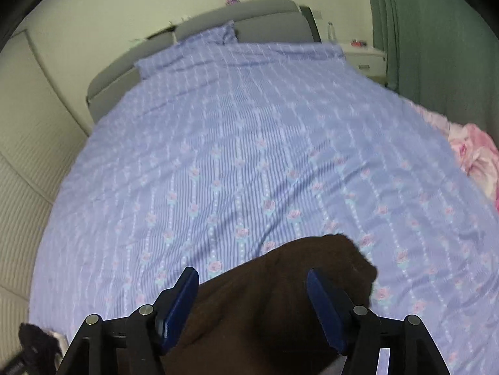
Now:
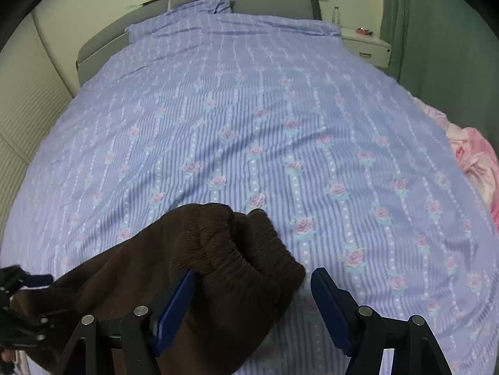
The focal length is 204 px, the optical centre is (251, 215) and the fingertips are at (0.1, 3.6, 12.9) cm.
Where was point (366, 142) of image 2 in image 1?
[395, 168]
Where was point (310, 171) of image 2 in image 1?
[362, 199]
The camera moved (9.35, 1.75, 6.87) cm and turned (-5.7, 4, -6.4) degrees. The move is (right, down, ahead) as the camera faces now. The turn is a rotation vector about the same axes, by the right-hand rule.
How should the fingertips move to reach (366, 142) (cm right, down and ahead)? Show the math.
Match in image 1: (395, 168)
Lens distortion: too large to triangulate
Depth by eye ~ 25.5 cm
Right of the camera ~ 17.4 cm
Down from the camera ~ -11.1 cm
Offset = (right, down, depth) - fingertips = (17.4, -11.1, 25.5) - (0.1, 3.6, 12.9) = (17.3, -14.7, 12.6) cm
Would closing now pinch that exact spot? no
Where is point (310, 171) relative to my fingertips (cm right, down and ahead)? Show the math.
Match in image 1: (362, 199)
Lens distortion: too large to triangulate
Depth by eye ~ 24.1 cm
Right of the camera ~ 7.4 cm
Down from the camera ~ -5.5 cm
Offset = (right, down, depth) - fingertips = (7.4, -5.5, 24.1) - (0.1, 3.6, 12.9) = (7.3, -9.1, 11.2) cm
Would closing now pinch that exact spot? no
